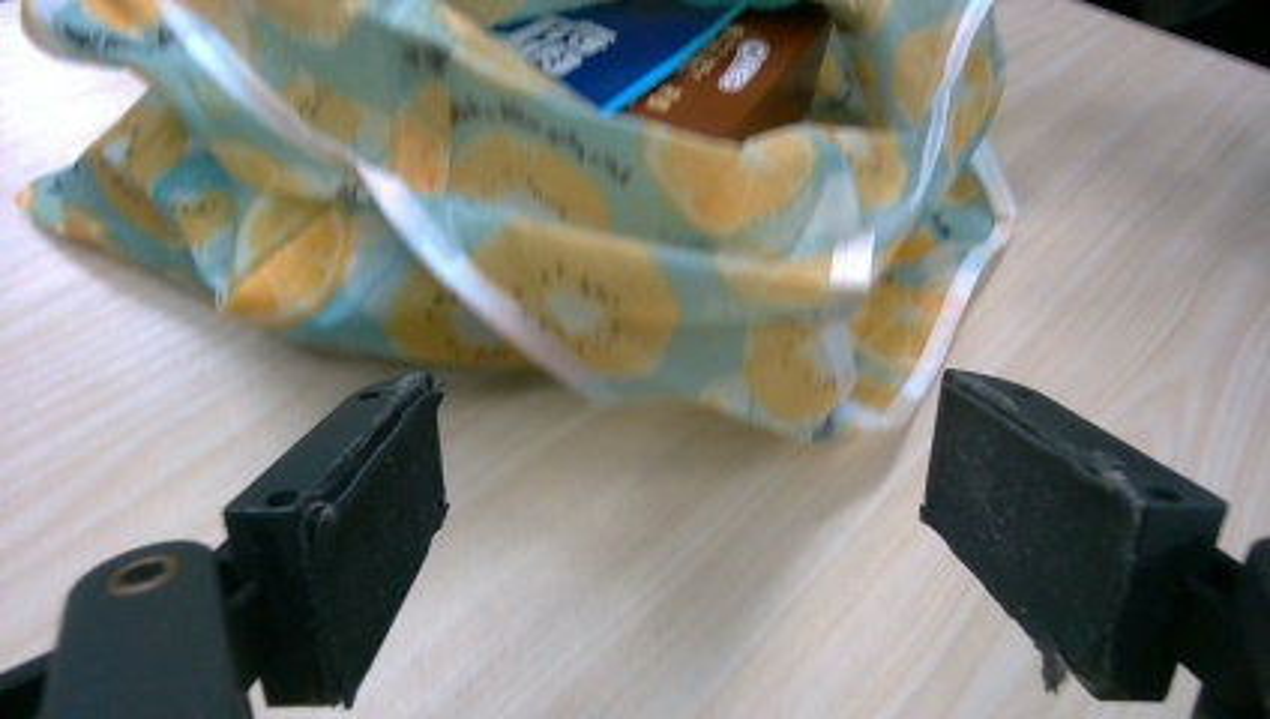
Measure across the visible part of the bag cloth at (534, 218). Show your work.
Actual size ≈ 38.2 cm
Edges: (34, 218), (1010, 218)
Size in the image = 1010 - 34 = 976 px
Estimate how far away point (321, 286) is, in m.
0.186
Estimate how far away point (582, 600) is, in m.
0.169
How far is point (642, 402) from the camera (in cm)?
21.0
